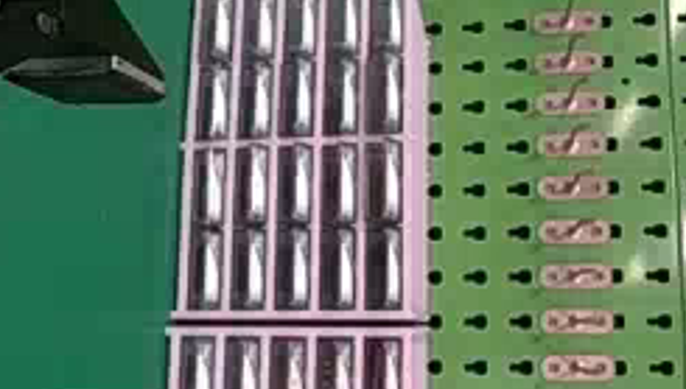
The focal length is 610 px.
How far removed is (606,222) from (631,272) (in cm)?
6.1

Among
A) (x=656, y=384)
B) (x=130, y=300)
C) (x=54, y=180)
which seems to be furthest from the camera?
(x=656, y=384)

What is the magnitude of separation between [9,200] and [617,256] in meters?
0.549

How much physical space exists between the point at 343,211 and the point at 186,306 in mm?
167

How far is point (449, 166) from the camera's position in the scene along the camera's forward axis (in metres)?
0.688

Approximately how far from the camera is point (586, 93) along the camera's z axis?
0.668m

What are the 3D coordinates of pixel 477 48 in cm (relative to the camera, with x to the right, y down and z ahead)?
(15.9, -17.0, 71.1)

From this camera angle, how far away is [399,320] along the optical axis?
0.525m

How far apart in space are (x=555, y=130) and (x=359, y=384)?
365mm

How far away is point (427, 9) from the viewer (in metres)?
0.737

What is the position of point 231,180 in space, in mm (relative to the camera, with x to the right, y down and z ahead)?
(-100, -12, 578)

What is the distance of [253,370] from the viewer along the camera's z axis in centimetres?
52.9

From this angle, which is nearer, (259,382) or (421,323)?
(259,382)

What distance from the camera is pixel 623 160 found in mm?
641

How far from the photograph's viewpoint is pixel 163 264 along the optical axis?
559 mm

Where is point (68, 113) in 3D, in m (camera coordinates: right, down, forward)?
(-0.188, -0.055, 0.453)

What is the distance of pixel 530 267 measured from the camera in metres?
0.639

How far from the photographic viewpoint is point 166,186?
575mm

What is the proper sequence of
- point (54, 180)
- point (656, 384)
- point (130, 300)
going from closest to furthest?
point (54, 180), point (130, 300), point (656, 384)

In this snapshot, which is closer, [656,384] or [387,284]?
[387,284]

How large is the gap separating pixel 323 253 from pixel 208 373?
0.145 m

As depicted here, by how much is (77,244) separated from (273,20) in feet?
0.919

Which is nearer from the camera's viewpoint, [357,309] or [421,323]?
[357,309]
